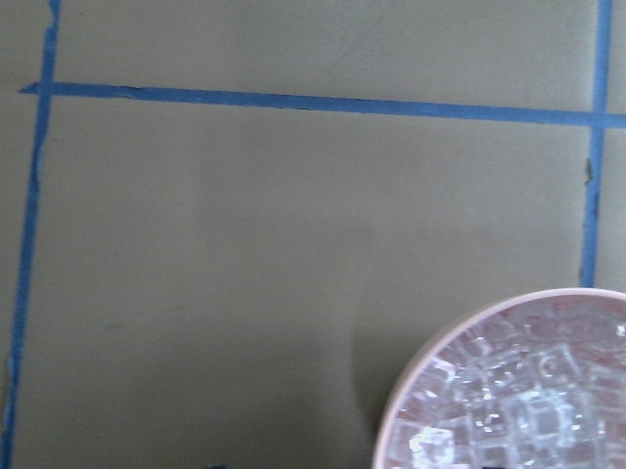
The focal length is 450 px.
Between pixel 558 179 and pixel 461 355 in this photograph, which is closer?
pixel 461 355

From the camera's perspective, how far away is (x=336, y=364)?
12.84 inches

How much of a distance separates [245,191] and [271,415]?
0.537 feet

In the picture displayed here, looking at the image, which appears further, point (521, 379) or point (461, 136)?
point (461, 136)

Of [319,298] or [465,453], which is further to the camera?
[319,298]

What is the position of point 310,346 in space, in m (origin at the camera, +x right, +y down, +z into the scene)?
(-0.003, 0.082, 0.327)

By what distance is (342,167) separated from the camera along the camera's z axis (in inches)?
12.94

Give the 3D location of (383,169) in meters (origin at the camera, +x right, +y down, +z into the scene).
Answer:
(0.051, -0.046, 0.328)

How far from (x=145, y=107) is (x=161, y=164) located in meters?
0.044

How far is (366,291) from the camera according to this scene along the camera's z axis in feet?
1.072

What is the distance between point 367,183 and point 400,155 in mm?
31

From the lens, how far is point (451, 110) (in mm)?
328

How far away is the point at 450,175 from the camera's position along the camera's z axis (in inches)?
12.89

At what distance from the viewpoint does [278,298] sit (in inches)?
12.90

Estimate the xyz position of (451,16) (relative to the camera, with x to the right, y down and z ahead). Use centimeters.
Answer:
(10.0, -15.9, 33.0)

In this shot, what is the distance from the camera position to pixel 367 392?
1.068ft

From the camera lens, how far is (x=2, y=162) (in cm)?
33.2

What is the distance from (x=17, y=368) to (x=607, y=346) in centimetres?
39.6

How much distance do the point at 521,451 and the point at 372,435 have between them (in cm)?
10.2

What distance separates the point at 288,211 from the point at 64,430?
0.228m

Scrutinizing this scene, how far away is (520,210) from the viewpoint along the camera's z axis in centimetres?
32.6
